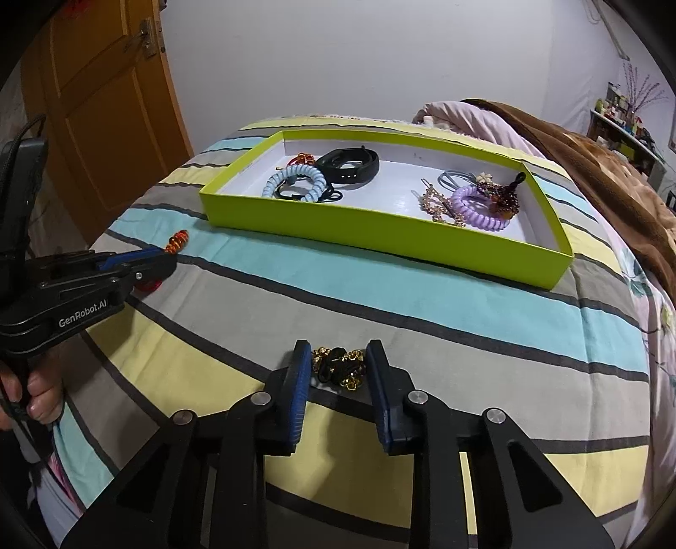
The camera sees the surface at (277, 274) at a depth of 0.162 m.
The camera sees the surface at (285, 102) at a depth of 0.990 m.
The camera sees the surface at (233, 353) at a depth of 0.128 m.
